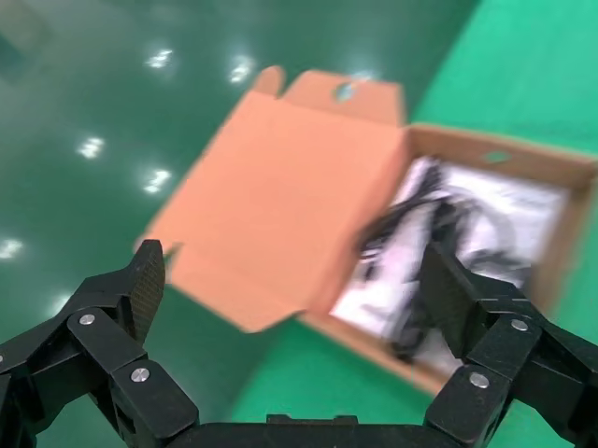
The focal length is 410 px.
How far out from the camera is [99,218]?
606mm

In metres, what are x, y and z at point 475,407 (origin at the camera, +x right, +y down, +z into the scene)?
(0.034, 0.035, 0.080)

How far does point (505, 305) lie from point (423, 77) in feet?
1.58

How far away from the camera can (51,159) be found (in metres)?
0.73

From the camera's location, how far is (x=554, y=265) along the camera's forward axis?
0.37 meters

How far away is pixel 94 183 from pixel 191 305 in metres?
0.32

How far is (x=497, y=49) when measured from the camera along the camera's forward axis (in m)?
0.51

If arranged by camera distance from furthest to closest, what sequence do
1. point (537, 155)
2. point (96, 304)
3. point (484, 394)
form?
point (537, 155) > point (96, 304) > point (484, 394)

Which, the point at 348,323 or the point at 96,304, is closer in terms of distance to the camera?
the point at 96,304

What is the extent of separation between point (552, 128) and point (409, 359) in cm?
28.4

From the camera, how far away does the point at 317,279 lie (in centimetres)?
39.3

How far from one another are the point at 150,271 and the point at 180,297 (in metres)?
0.37

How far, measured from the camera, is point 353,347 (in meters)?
0.38

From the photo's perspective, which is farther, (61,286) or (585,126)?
(61,286)

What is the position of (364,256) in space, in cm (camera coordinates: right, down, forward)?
(6.7, 3.4, 42.9)

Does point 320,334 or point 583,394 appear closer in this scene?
point 583,394

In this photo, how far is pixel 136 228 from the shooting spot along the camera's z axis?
0.57 meters

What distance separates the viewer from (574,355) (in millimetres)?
102

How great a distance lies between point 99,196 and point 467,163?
20.96 inches

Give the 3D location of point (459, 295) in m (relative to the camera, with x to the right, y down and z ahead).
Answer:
(0.051, 0.023, 0.133)

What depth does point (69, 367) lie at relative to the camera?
0.318ft

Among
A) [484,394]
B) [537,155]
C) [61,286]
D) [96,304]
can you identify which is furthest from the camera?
[61,286]

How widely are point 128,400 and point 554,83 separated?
0.53 meters
